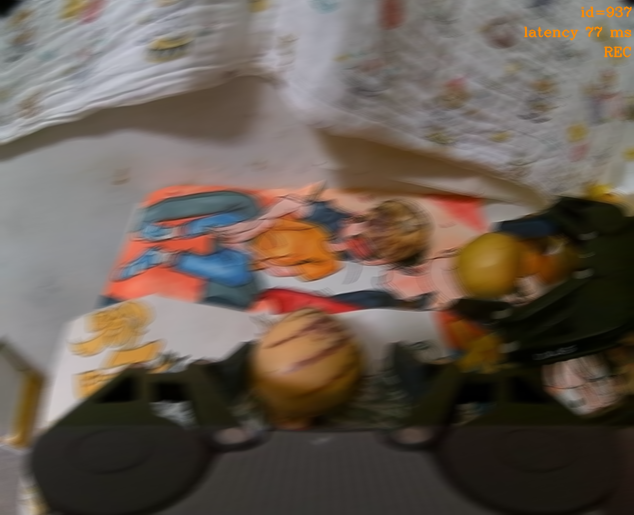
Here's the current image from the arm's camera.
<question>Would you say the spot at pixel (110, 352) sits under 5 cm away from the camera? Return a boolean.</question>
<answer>false</answer>
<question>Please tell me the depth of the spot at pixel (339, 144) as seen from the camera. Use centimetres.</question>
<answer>25.5 cm</answer>
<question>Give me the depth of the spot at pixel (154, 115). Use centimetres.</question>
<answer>23.2 cm</answer>
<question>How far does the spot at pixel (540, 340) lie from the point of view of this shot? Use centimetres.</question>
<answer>13.2 cm</answer>
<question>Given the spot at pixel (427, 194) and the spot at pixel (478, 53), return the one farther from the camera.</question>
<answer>the spot at pixel (427, 194)</answer>
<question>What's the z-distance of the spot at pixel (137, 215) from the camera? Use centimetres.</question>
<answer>25.6 cm</answer>
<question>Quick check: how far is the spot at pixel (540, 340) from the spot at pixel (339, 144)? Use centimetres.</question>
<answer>21.7 cm</answer>
